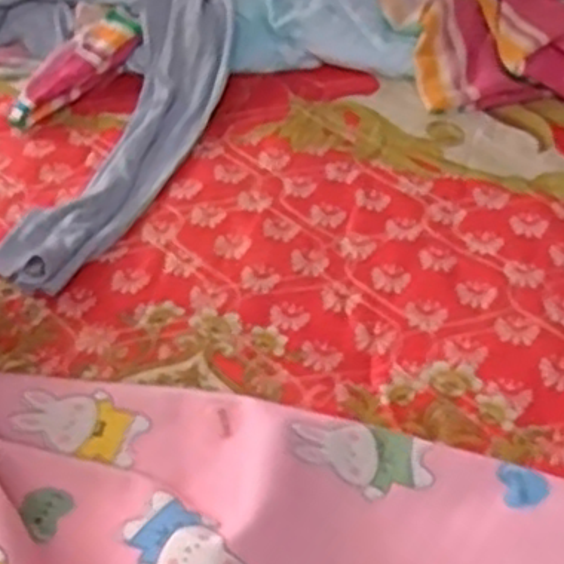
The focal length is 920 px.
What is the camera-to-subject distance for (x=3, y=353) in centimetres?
68.1

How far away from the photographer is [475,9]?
38.83 inches

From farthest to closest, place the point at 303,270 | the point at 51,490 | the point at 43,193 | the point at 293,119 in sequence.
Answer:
1. the point at 293,119
2. the point at 43,193
3. the point at 303,270
4. the point at 51,490

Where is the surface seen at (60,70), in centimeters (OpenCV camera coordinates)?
(-23.2, -22.1, 93.9)

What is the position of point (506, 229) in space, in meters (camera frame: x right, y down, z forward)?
(0.188, -0.045, 0.797)

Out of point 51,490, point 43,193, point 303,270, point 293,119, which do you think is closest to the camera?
point 51,490

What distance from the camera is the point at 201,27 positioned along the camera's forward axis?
0.96m

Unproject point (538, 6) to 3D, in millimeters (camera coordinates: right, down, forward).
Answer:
(273, -296, 1006)

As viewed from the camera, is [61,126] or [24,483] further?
[61,126]

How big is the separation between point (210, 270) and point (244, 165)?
0.15 meters

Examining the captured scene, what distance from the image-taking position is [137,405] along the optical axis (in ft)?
2.04

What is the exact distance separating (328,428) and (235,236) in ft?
0.77

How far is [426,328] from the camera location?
706 mm

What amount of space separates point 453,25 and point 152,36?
316 mm

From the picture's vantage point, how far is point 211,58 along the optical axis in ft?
3.12

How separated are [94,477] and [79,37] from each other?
547mm

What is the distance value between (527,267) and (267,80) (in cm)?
35.5

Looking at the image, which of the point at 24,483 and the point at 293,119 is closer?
the point at 24,483

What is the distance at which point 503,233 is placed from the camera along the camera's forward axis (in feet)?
2.60

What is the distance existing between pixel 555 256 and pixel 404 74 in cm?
28.8

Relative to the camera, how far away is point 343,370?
67.4 centimetres

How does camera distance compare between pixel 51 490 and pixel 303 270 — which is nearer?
pixel 51 490

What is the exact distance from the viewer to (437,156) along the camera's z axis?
2.894 feet
